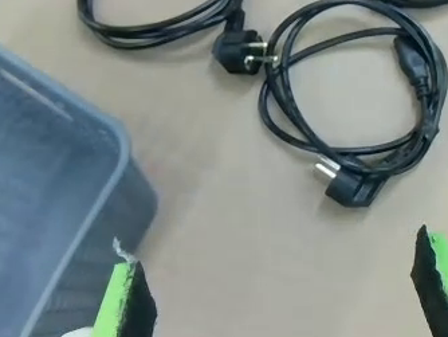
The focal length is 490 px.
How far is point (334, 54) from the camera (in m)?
0.419
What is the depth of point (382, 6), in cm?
41.5
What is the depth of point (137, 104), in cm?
39.6
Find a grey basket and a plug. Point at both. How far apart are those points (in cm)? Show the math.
Grey basket: at (2, 188), depth ≈ 36.1 cm
Plug: at (353, 191), depth ≈ 35.5 cm
Difference across the image ≈ 29.1 cm
Depth difference = 36.1 − 35.5 = 0.6 cm
Straight-line distance = √(difference across the image² + depth difference²) = √(29.1² + 0.6²) = 29.1 cm
